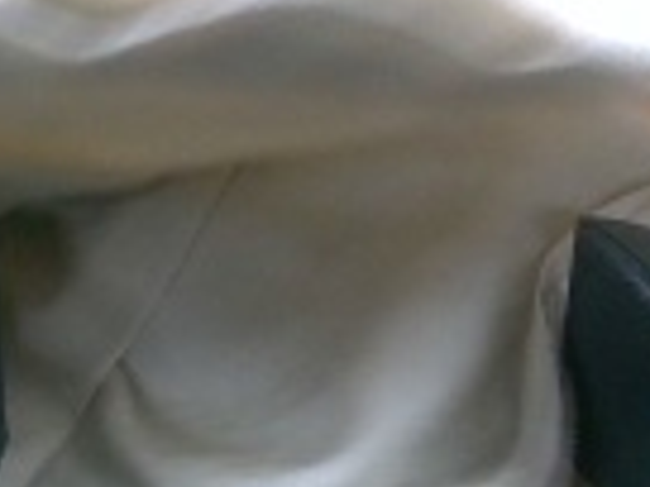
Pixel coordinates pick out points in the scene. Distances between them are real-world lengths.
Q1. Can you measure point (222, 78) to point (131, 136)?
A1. distance from point (222, 78) to point (131, 136) is roughly 0.4 inches

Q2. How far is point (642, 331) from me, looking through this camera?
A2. Along the camera's viewing axis, point (642, 331) is 3.4 inches out.

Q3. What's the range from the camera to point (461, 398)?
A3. Point (461, 398) appears at a camera distance of 3.8 inches.

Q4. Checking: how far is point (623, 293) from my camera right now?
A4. The estimated depth of point (623, 293) from the camera is 3.5 inches.

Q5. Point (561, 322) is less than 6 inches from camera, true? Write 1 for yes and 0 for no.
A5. 1

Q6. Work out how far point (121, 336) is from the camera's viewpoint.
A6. Looking through the camera, point (121, 336) is about 3.8 inches away.

